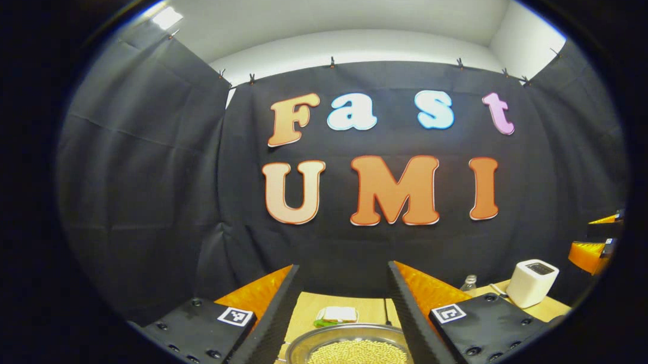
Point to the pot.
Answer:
(351, 358)

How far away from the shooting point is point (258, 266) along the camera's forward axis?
2.952 feet

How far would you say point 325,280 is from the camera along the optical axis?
78.4 cm

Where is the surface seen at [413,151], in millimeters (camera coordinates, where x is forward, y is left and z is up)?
(699, -356, 139)

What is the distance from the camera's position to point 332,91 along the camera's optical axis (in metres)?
0.88

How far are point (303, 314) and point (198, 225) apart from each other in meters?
0.64

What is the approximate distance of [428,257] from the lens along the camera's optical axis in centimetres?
65.7

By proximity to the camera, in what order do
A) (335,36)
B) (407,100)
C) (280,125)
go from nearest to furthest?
(407,100) → (280,125) → (335,36)

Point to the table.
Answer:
(488, 290)

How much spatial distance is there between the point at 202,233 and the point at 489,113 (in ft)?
4.95

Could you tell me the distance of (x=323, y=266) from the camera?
2.608 feet

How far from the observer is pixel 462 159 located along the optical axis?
0.62m

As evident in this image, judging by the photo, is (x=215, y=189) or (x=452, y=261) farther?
(x=215, y=189)

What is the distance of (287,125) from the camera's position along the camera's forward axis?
907 millimetres

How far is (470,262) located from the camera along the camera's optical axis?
0.56 meters

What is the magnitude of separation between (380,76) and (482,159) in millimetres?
681

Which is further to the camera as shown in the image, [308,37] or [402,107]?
[308,37]

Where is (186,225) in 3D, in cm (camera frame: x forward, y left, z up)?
(68.4, 62.5, -22.5)

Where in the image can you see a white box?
[532,282]

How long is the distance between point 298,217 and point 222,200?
0.43 m

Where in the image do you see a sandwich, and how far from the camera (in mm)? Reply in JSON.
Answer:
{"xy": [336, 315], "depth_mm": 489}
